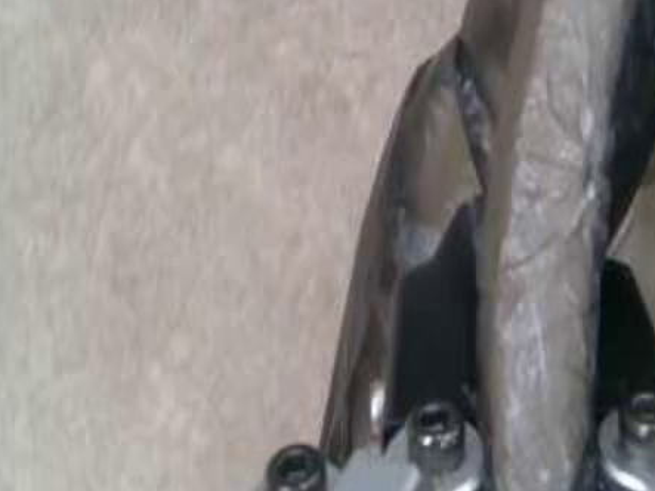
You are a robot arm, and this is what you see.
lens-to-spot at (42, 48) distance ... 13.1 inches
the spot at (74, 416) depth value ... 12.0 inches
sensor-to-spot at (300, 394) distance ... 12.5 inches
